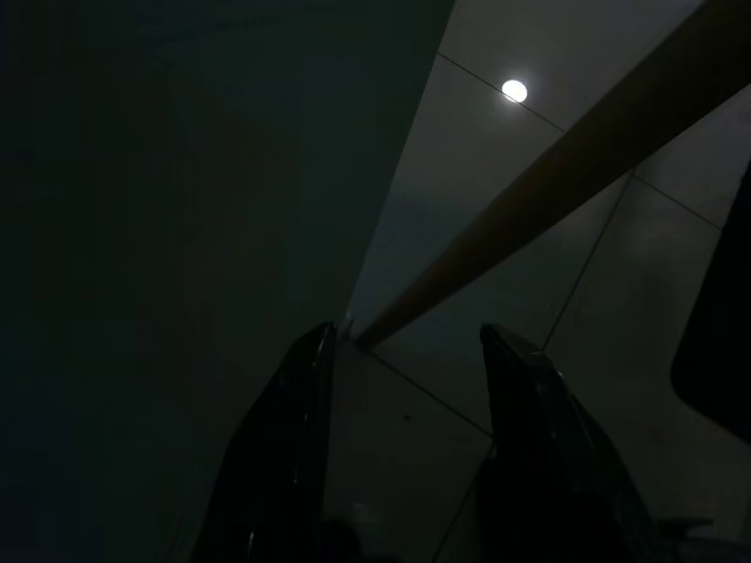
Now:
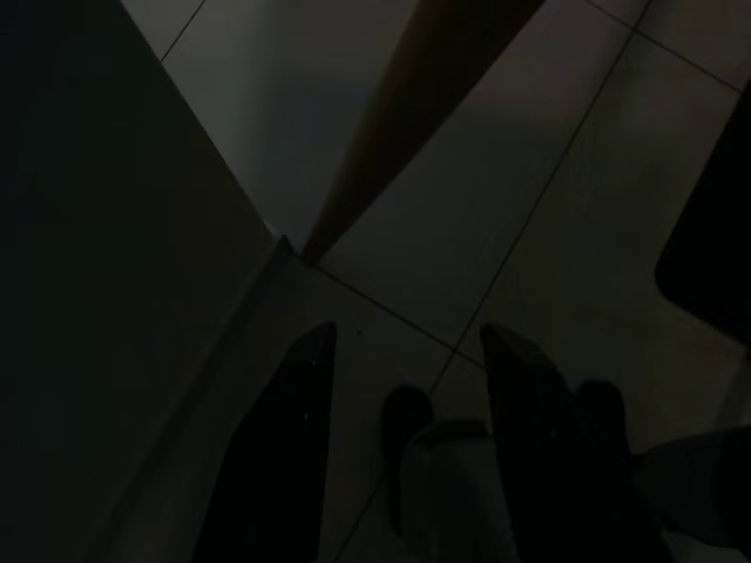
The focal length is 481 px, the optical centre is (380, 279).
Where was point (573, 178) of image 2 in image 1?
[592, 290]
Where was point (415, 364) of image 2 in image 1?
[459, 450]
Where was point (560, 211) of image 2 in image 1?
[582, 317]
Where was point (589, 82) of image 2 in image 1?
[600, 212]
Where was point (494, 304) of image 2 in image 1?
hidden
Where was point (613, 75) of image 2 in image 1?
[618, 208]
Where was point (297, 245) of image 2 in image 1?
[353, 331]
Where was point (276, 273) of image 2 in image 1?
[333, 356]
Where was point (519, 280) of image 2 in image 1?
hidden
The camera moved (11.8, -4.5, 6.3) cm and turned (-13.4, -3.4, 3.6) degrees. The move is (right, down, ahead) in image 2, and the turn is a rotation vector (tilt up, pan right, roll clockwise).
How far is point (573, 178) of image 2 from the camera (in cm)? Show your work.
Same point in image 1: (592, 290)
Lens distortion: small
Without the rotation = (592, 290) rotated by (13.4, 3.4, -3.6) degrees = (630, 159)
Parallax in x = 630 - 573 = 57 px
Pixels from centre = 630 - 380 = 250 px
Depth = (focal length × move right - pixels from centre × move ahead) / parallax = (481 × 11.8 - 250 × 6.3) / 57 = (5675.8 - 1575) / 57 = 4100.8 / 57 = 71.9 cm
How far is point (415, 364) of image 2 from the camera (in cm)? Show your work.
Same point in image 1: (459, 450)
Lens distortion: small
Without the rotation = (459, 450) rotated by (13.4, 3.4, -3.6) degrees = (491, 326)
Parallax in x = 491 - 415 = 76 px
Pixels from centre = 491 - 380 = 111 px
Depth = (focal length × move right - pixels from centre × move ahead) / parallax = (481 × 11.8 - 111 × 6.3) / 76 = (5675.8 - 699.3) / 76 = 4976.5 / 76 = 65.5 cm
